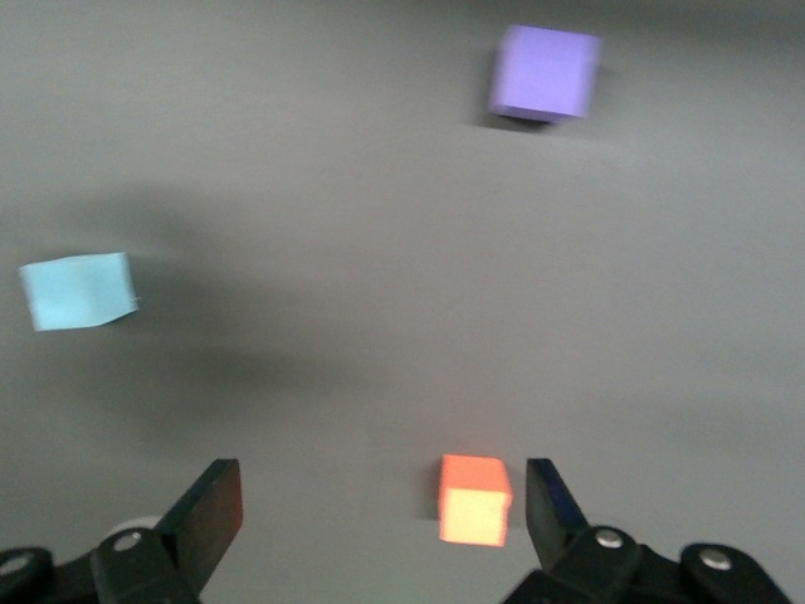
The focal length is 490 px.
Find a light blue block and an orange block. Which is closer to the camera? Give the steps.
Light blue block: pixel (73, 292), depth ~ 43.9 cm
Orange block: pixel (473, 490), depth ~ 48.8 cm
Compare the depths: 43.9 < 48.8
Closer to the camera: light blue block
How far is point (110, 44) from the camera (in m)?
0.444
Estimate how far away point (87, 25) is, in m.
0.441
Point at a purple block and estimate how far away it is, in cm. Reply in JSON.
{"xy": [546, 66], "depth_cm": 38.6}
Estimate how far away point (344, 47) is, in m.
0.439
